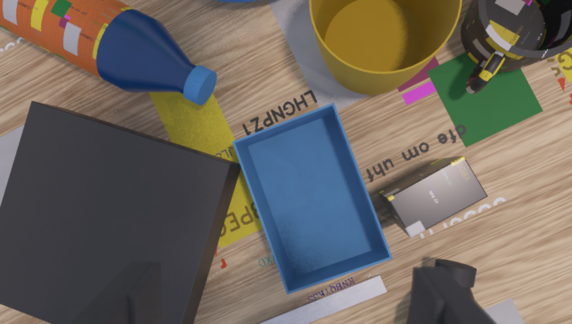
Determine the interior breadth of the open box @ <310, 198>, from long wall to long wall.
0.080 meters.

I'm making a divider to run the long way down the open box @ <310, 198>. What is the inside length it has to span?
0.120 meters.

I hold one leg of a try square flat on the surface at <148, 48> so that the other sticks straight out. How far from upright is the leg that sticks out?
29°.

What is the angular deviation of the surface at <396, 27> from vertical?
90°.

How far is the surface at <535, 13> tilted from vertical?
90°.

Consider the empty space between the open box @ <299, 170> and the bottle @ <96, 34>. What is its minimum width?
0.044 meters.

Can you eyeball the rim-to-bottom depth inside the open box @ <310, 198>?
0.046 meters.

